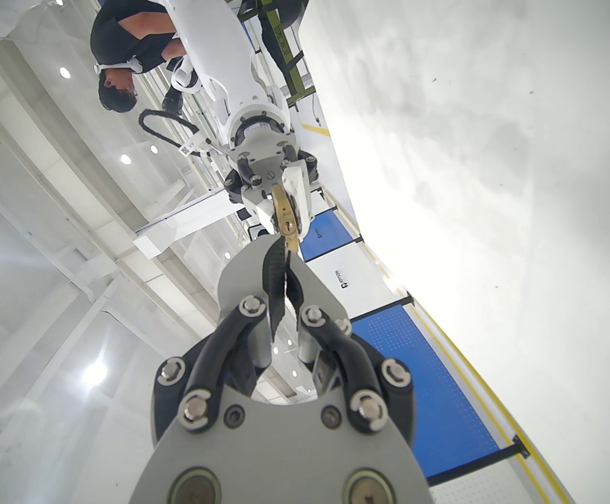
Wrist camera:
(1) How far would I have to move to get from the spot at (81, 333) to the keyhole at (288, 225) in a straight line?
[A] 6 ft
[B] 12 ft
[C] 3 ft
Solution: B
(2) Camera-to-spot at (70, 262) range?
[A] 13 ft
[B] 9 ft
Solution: B
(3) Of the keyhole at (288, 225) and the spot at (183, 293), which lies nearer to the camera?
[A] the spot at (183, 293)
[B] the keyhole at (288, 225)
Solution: B
